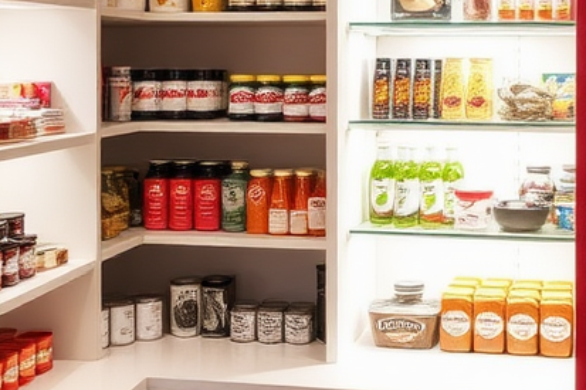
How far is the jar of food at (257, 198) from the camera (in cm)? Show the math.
Edge pixels: (260, 168), (255, 234)
Physical size ≈ 16.3 cm
Size in the image = √((260 − 255)² + (234 − 168)²) = 66 px
Focal length ≈ 1210 px
Depth = focal length × physical size / size in the image = 1210 × 16.3 / 66 = 298.8 cm
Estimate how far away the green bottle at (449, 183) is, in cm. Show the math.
Edge pixels: (452, 147), (452, 225)
Physical size ≈ 19.1 cm
Size in the image = 225 − 147 = 78 px
Depth = focal length × physical size / size in the image = 1210 × 19.1 / 78 = 296.3 cm
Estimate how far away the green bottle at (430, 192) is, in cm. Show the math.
Edge pixels: (431, 149), (430, 226)
Physical size ≈ 18.4 cm
Size in the image = √((431 − 430)² + (226 − 149)²) = 77 px
Depth = focal length × physical size / size in the image = 1210 × 18.4 / 77 = 289.1 cm
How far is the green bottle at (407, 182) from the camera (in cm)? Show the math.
Edge pixels: (409, 148), (406, 226)
Physical size ≈ 18.8 cm
Size in the image = √((409 − 406)² + (226 − 148)²) = 78 px
Depth = focal length × physical size / size in the image = 1210 × 18.8 / 78 = 291.6 cm
